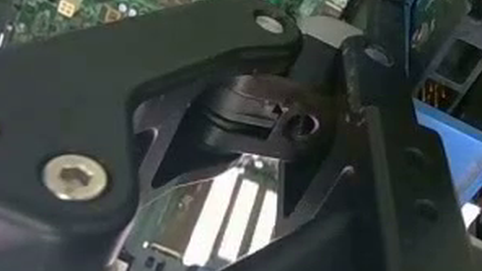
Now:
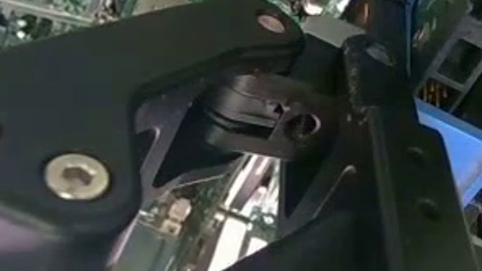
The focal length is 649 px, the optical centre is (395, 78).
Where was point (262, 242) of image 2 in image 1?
[254, 184]
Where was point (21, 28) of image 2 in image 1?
out of view
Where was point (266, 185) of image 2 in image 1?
hidden
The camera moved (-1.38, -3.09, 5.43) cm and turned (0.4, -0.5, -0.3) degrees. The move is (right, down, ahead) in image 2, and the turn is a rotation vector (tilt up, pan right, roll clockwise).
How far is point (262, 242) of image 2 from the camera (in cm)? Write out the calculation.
Match in image 1: (254, 184)
Lens distortion: small
Corrected for the turn = (254, 184) rotated by (-0.4, 0.5, 0.3) degrees = (259, 188)
Disparity in y = 188 - 242 = -54 px
Pixels from centre = 188 - 78 = 110 px
Depth = (focal length * move down - pixels from centre * move ahead) / disparity = (649 * (-3.09) - 110 * 5.43) / (-54) = (-2005.41 - 597.3) / (-54) = -2602.71 / (-54) = 48.2 cm
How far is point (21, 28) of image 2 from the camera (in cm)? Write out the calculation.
Match in image 1: out of view, so can't triangulate
Estimated depth ~ 39.8 cm
